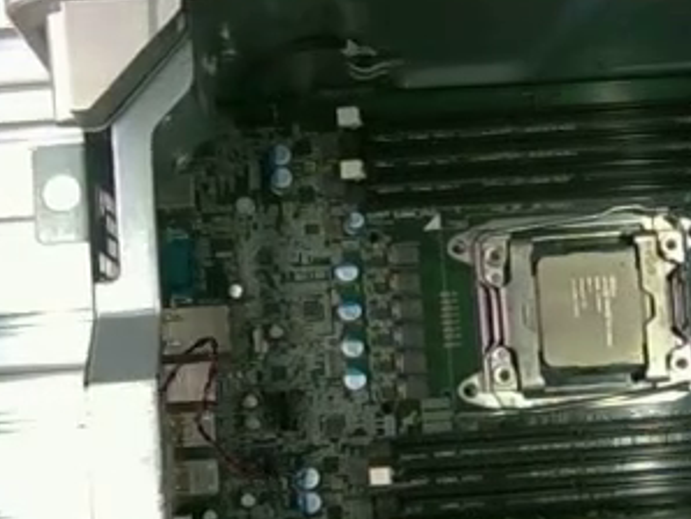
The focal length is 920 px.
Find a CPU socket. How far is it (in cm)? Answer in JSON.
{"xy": [583, 302], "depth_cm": 35.2}
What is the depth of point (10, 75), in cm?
37.7
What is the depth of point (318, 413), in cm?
35.6
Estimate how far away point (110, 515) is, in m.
0.204
